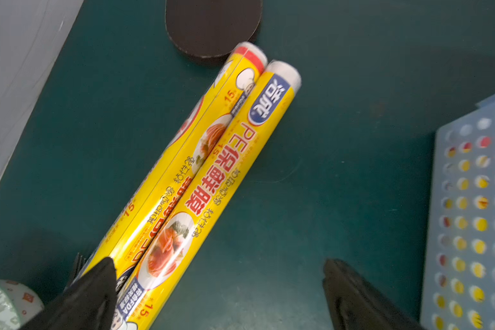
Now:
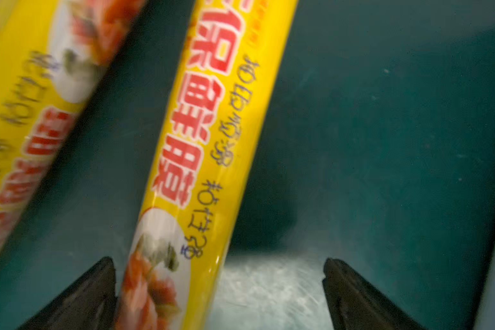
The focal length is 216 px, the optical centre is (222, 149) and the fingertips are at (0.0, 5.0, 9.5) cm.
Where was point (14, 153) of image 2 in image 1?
[173, 193]
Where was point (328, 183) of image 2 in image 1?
[314, 221]
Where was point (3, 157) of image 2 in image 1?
[170, 195]
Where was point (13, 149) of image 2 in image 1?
[174, 192]
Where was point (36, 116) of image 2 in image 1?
[183, 179]
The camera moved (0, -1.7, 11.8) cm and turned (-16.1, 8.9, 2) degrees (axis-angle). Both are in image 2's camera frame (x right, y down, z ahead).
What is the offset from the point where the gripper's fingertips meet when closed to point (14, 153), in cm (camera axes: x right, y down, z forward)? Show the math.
In image 1: (173, 193)
Lens distortion: small
Corrected for the turn = (173, 193) rotated by (16.1, -8.9, -2) degrees = (138, 135)
Disparity in x = 138 - 14 = 124 px
Pixels from centre = 138 - 222 = -84 px
Depth = (focal length * move right - pixels from centre * move ahead) / disparity = (216 * 0 - (-84) * 11.8) / 124 = (0 - (-991.2)) / 124 = 991.2 / 124 = 8.0 cm
Right of the camera = (x - centre x) * depth / focal length = (14 - 222) * 8.0 / 216 = -7.7 cm
Down from the camera = (y - centre y) * depth / focal length = (153 - 149) * 8.0 / 216 = 0.1 cm
From the fingertips = (right, down, depth) - fingertips = (-7.7, 0.1, 8.0) - (0.0, 5.0, 9.5) = (-7.7, -4.9, -1.5) cm
Would the fingertips close on that exact spot? no
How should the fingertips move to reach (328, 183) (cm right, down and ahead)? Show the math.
In image 1: (314, 221)
Lens distortion: small
Corrected for the turn = (314, 221) rotated by (16.1, -8.9, -2) degrees = (274, 153)
Disparity in x = 274 - 328 = -54 px
Pixels from centre = 274 - 222 = 52 px
Depth = (focal length * move right - pixels from centre * move ahead) / disparity = (216 * 0 - 52 * 11.8) / (-54) = (0 - 613.6) / (-54) = -613.6 / (-54) = 11.4 cm
Right of the camera = (x - centre x) * depth / focal length = (328 - 222) * 11.4 / 216 = 5.6 cm
Down from the camera = (y - centre y) * depth / focal length = (183 - 149) * 11.4 / 216 = 1.8 cm
From the fingertips = (right, down, depth) - fingertips = (5.6, 1.8, 11.4) - (0.0, 5.0, 9.5) = (5.6, -3.2, 1.9) cm
Would the fingertips close on that exact spot? no
